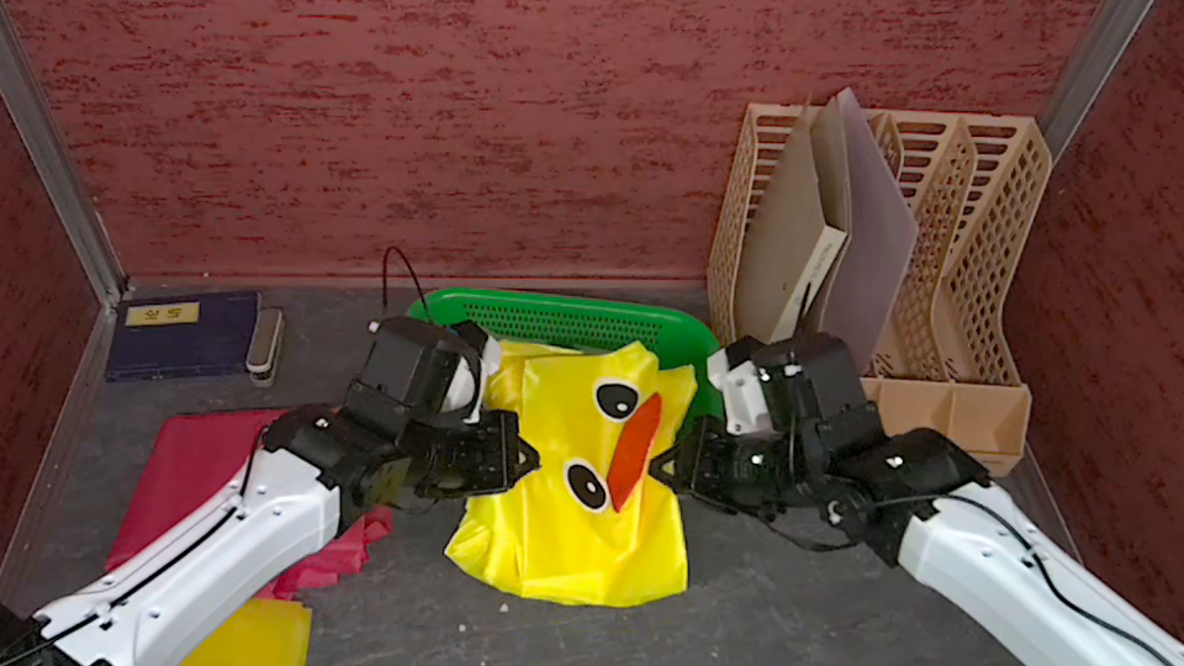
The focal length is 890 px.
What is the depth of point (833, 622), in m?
0.93
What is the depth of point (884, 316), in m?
0.97
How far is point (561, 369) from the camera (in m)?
0.90
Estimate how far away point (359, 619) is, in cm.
92.9
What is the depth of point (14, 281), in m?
1.03
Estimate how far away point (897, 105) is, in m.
1.06
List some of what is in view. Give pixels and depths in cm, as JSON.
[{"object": "dark blue book", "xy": [202, 336], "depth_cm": 115.1}]
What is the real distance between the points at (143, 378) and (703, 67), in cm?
77.0
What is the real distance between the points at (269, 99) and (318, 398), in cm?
36.1
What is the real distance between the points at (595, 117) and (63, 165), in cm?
65.0
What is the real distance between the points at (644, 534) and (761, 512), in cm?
13.9
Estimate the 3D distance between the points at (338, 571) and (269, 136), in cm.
52.1
